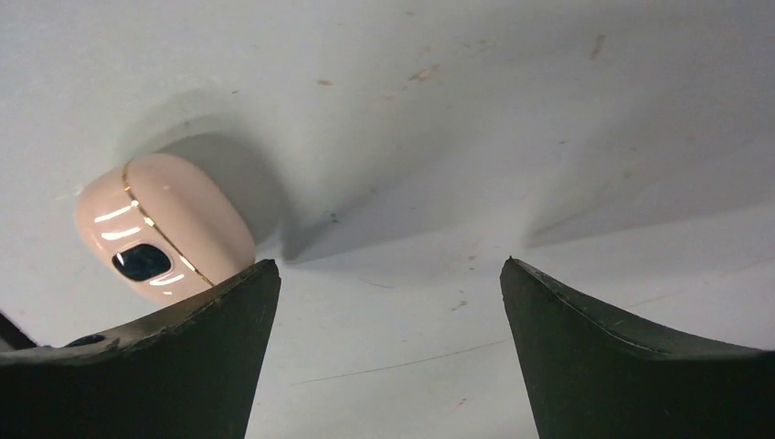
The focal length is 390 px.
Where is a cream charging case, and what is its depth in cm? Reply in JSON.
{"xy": [165, 230], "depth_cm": 11.6}
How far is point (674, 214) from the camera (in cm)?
15.4
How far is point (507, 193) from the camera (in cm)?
14.5
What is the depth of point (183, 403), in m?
0.081
